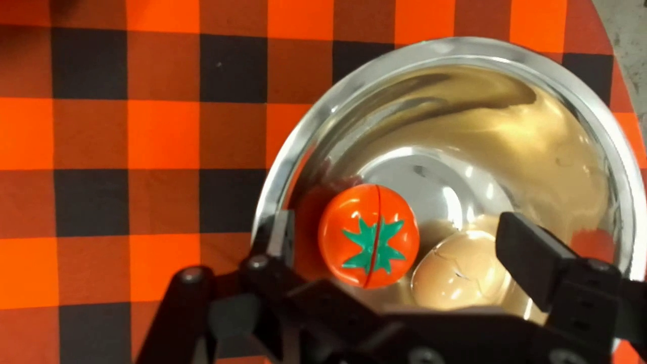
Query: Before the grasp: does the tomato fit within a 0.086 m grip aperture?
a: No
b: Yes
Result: b
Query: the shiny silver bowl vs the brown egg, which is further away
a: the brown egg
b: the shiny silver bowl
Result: a
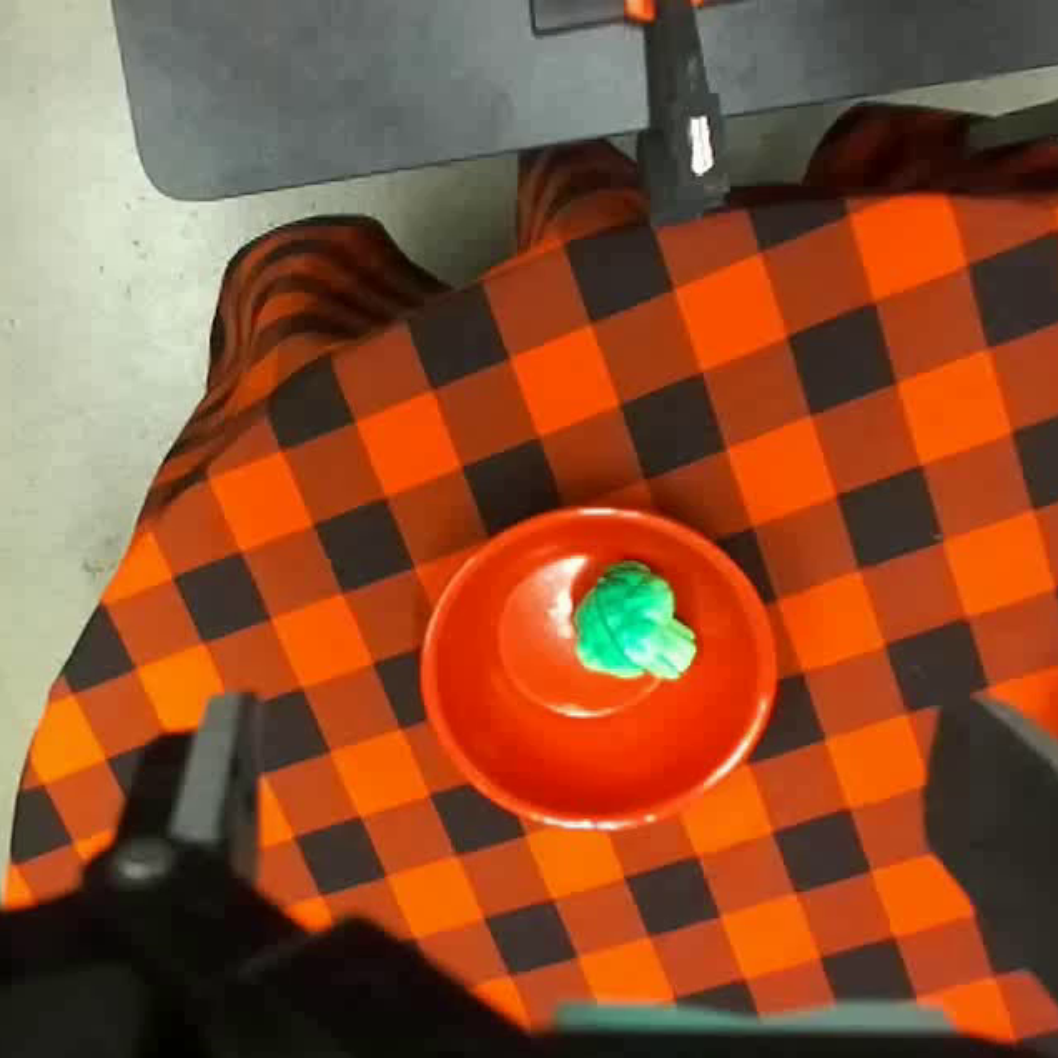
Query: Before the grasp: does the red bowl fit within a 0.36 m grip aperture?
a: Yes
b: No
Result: a
